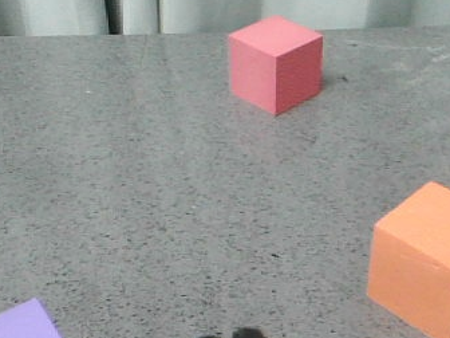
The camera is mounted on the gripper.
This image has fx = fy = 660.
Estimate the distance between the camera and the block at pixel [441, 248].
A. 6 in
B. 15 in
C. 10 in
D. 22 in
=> B
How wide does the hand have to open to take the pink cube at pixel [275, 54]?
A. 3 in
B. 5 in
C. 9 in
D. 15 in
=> A
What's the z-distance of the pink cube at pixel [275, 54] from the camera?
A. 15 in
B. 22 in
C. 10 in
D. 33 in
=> B
